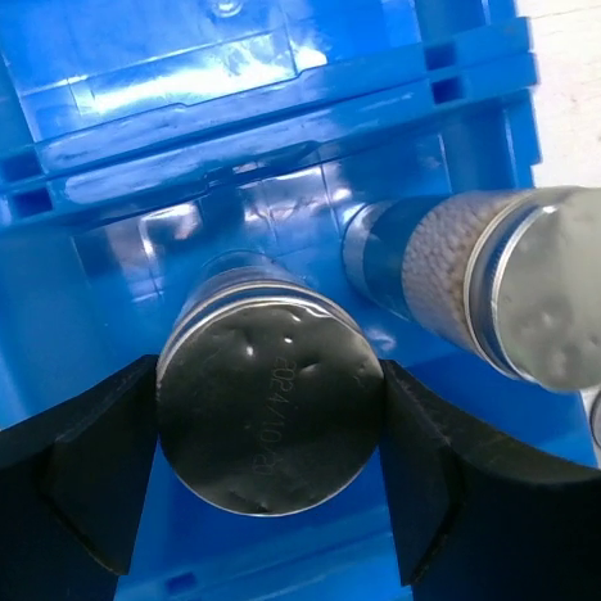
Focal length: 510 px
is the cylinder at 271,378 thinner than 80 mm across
yes
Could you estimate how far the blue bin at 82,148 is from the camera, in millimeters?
I'd estimate 151 mm.
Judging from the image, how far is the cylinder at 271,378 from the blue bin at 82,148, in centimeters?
Estimated: 9.2 cm.
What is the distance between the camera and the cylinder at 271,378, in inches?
Approximately 4.8 in.
